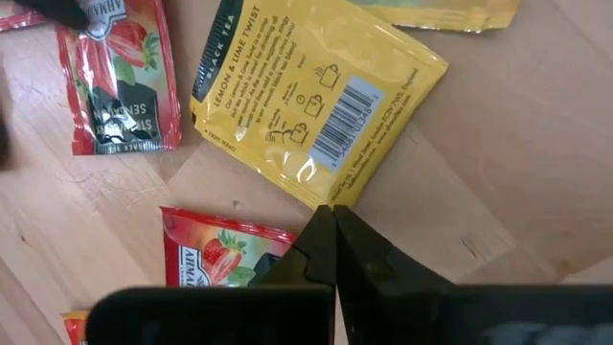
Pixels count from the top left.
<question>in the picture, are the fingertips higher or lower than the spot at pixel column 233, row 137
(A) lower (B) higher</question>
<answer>(A) lower</answer>
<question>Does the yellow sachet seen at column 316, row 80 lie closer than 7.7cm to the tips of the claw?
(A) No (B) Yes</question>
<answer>(B) Yes</answer>
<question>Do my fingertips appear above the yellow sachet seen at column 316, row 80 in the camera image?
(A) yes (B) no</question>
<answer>(B) no</answer>
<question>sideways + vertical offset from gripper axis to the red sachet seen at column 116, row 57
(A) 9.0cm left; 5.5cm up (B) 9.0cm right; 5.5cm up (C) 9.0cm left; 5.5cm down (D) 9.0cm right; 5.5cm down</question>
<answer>(A) 9.0cm left; 5.5cm up</answer>
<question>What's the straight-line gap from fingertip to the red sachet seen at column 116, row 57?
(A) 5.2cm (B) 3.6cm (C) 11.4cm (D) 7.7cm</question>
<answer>(C) 11.4cm</answer>
